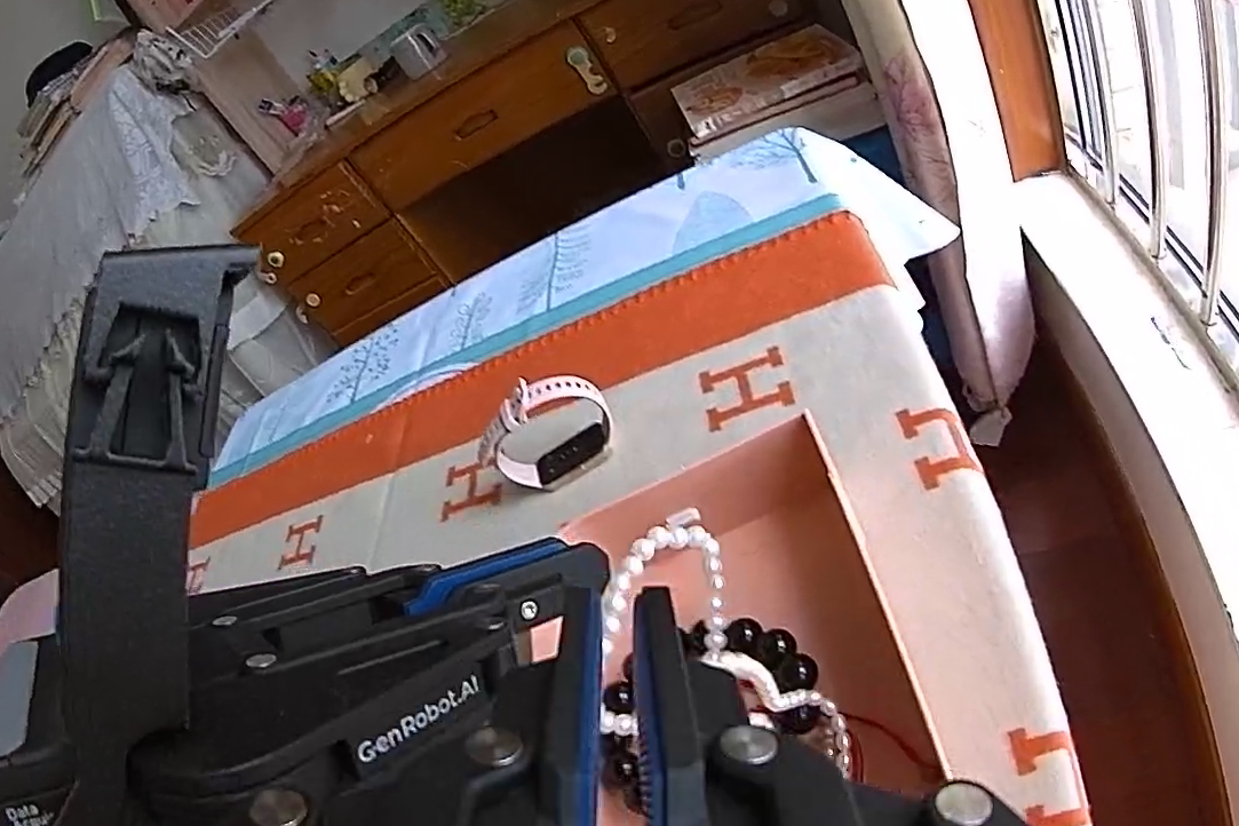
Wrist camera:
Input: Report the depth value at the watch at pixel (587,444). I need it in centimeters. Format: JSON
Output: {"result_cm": 38}
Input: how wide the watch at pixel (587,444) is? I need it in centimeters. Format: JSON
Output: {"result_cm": 6}
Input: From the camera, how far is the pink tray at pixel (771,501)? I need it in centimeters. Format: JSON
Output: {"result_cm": 29}
